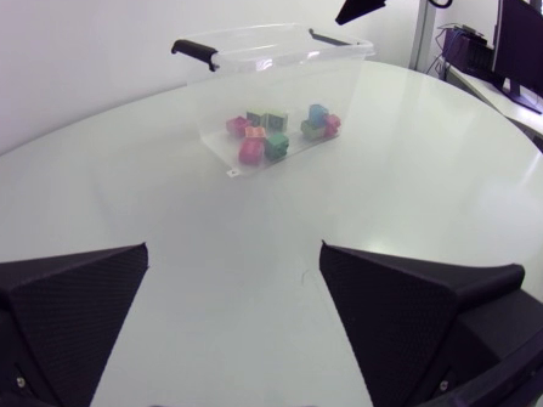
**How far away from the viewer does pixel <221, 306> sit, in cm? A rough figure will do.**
The range from the camera to pixel <221, 306> is 26 centimetres.

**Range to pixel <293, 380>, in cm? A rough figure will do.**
Along the camera's viewing axis, pixel <293, 380> is 21 centimetres out.

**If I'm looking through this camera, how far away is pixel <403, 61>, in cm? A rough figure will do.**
The depth of pixel <403, 61> is 130 centimetres.

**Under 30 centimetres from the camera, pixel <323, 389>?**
Yes

